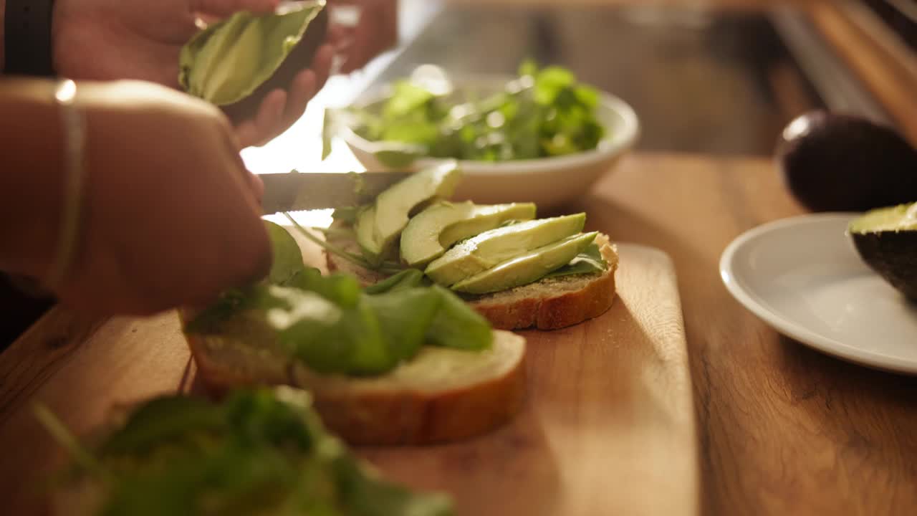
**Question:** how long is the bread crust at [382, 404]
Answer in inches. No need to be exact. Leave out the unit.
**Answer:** 5

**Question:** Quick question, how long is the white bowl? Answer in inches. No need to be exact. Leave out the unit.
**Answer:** 6

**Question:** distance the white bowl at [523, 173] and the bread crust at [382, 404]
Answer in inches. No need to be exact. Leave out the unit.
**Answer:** 9

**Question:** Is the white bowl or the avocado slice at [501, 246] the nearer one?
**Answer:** avocado slice

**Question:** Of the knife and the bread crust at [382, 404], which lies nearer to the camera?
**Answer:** bread crust

